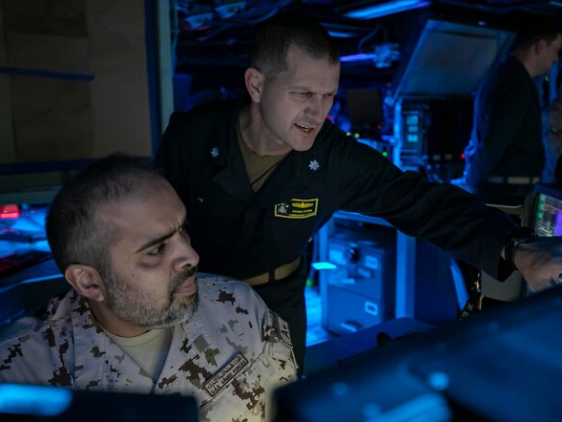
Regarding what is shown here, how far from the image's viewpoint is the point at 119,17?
2451mm

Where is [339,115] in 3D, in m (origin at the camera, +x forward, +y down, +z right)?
(6.20, -1.09, 0.66)

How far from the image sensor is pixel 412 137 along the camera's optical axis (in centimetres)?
427

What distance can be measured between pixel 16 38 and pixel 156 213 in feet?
4.65

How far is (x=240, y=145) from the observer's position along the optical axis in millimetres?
1885

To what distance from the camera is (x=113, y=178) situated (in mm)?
1282

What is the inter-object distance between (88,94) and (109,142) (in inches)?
9.0

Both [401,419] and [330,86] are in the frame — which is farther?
[330,86]

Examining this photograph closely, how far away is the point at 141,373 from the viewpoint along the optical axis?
1.22m

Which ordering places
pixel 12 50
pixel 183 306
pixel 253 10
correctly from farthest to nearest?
pixel 253 10
pixel 12 50
pixel 183 306

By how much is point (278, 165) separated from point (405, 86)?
2916 mm

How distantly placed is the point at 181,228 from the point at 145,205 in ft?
0.38

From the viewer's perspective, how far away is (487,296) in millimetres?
1665

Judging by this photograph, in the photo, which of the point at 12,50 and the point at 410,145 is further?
the point at 410,145

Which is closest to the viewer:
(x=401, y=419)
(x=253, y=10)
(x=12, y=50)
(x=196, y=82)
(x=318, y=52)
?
(x=401, y=419)

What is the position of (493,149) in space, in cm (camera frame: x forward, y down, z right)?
(317, -36, 123)

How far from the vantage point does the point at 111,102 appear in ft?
8.17

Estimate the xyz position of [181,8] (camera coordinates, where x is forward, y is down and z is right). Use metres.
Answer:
(3.94, -1.47, -0.72)

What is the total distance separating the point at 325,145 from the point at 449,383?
154cm

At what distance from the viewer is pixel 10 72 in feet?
7.32

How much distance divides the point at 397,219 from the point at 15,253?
186cm

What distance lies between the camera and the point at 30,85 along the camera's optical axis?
2281mm
